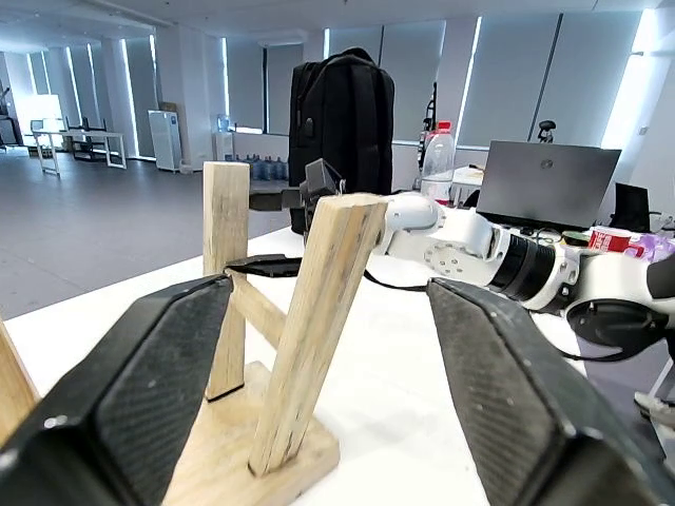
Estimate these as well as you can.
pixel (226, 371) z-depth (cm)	31
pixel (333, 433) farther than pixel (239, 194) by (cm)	5
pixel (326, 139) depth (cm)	71
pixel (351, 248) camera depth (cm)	19
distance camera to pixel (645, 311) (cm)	25
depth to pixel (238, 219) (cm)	26
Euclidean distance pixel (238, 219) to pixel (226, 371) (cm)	15
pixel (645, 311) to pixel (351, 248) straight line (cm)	24
